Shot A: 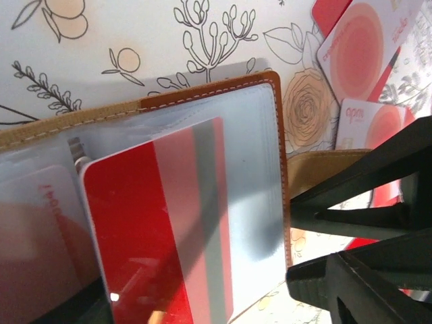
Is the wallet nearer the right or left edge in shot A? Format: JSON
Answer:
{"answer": "left"}
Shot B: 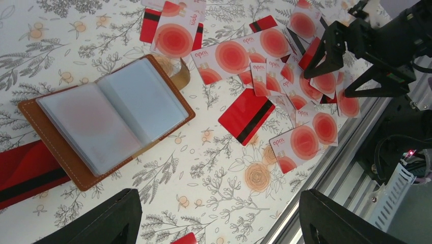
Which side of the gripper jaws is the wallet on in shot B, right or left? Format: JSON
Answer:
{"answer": "left"}
